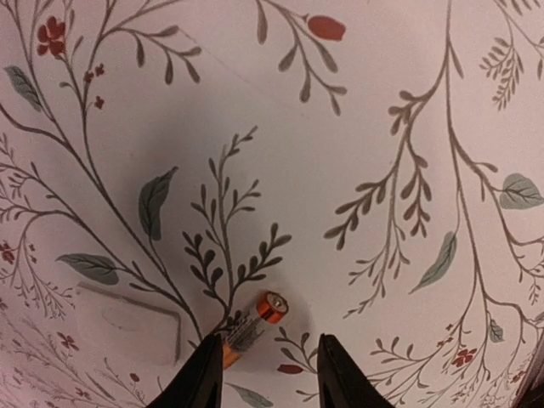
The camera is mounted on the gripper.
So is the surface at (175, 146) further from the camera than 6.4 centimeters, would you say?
yep
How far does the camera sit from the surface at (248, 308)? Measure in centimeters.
10.3 centimeters
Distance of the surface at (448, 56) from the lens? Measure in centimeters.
7.1 centimeters
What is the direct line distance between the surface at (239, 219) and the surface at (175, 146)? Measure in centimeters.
3.0 centimeters
